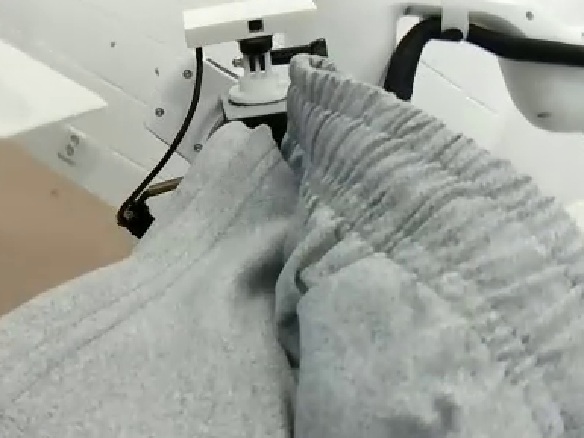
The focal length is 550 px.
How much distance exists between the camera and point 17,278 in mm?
504

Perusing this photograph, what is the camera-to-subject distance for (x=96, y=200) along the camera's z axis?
2.488ft

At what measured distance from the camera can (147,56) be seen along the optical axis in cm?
160.1

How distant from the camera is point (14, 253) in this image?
0.534m

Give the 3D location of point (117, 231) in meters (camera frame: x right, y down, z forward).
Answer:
(-0.235, 0.016, 0.717)

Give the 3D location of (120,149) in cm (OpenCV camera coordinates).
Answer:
(-54.4, -22.6, 168.8)

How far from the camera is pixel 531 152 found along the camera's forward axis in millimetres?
1768

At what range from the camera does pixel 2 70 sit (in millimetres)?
1007

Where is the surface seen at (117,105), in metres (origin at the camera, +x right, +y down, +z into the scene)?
(-0.542, -0.361, 1.640)

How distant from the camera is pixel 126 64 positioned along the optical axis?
1.605 metres

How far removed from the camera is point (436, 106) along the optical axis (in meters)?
1.763

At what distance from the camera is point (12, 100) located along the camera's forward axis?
0.905 metres
